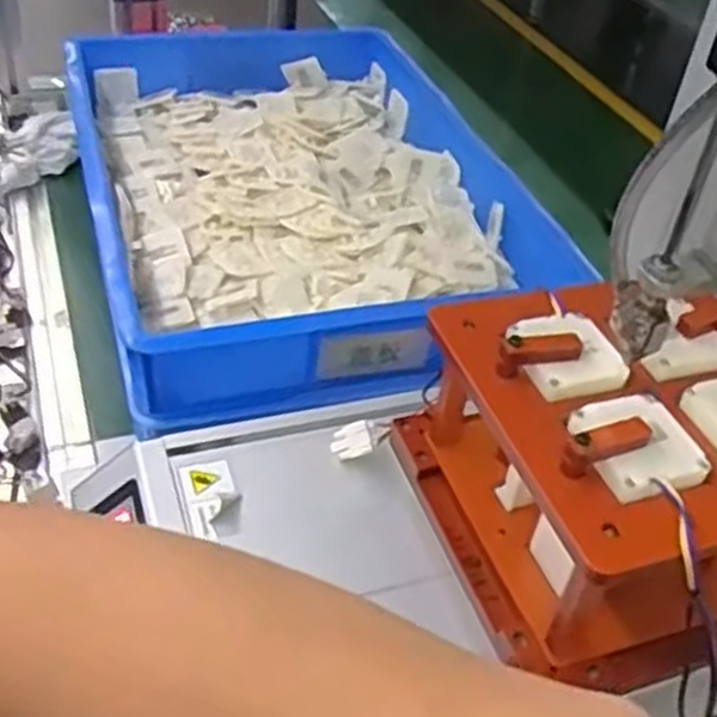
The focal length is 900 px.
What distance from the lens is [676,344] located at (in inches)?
19.38

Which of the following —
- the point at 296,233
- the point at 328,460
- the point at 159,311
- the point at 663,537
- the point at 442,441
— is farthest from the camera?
the point at 296,233

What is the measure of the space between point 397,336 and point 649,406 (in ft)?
0.993

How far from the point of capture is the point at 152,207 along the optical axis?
88.5 cm

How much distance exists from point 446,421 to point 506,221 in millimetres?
363

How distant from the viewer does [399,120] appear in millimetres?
1065

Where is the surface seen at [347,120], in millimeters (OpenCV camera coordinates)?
(-13, -283, 1046)

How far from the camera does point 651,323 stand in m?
0.441

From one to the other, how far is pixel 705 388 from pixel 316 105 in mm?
721

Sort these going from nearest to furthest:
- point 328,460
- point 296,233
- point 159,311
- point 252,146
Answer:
point 328,460, point 159,311, point 296,233, point 252,146

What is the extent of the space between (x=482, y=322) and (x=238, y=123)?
609mm

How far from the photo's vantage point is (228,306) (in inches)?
30.53

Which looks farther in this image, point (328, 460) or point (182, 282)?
point (182, 282)

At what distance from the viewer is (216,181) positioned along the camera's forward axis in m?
0.915

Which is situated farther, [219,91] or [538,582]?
[219,91]

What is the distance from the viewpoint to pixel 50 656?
22.3 cm

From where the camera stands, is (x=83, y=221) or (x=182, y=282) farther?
(x=83, y=221)

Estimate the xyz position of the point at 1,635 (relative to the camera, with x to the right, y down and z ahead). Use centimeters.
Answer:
(-8.6, 6.6, 22.3)

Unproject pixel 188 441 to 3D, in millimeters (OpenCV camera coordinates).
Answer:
(-115, 55, 612)

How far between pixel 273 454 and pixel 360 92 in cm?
61.9

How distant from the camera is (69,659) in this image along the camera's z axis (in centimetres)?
22.4

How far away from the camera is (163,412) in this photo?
689mm

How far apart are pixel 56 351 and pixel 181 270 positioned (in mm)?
172
